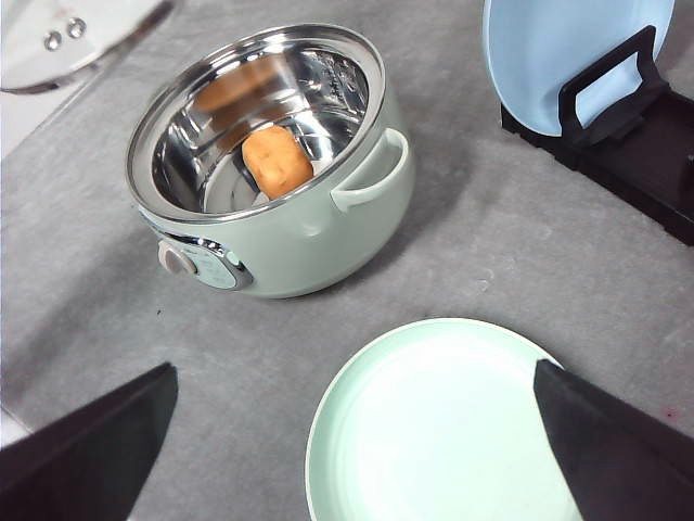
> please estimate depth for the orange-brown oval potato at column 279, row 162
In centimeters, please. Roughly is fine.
approx. 44 centimeters
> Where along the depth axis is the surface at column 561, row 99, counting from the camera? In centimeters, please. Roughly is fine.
approx. 42 centimeters
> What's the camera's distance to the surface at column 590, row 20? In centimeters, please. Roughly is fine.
approx. 44 centimeters
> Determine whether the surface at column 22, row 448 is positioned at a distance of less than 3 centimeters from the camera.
nope
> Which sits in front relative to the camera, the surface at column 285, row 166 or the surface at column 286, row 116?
the surface at column 285, row 166
